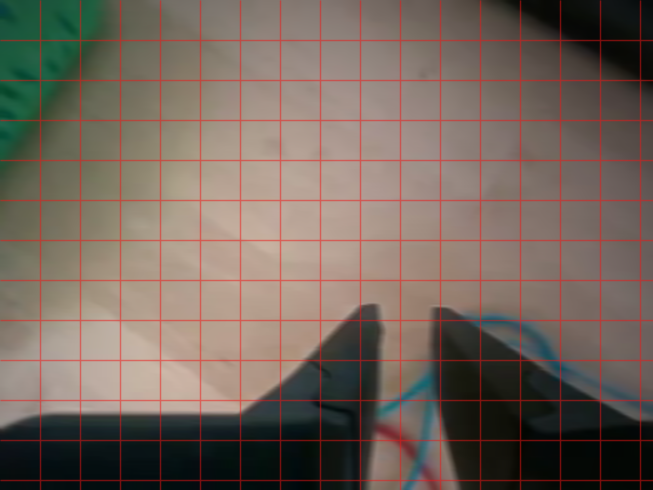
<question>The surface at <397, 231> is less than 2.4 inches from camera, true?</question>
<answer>No</answer>
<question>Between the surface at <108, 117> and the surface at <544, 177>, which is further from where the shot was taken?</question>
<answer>The surface at <108, 117></answer>
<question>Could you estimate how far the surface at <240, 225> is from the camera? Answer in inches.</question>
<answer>6.1 inches</answer>
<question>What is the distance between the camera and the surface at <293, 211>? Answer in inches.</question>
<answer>5.9 inches</answer>
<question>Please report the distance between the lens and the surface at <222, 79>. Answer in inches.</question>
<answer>6.2 inches</answer>
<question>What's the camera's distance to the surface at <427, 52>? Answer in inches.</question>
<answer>5.7 inches</answer>
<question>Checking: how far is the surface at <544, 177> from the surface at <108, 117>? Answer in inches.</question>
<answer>6.0 inches</answer>
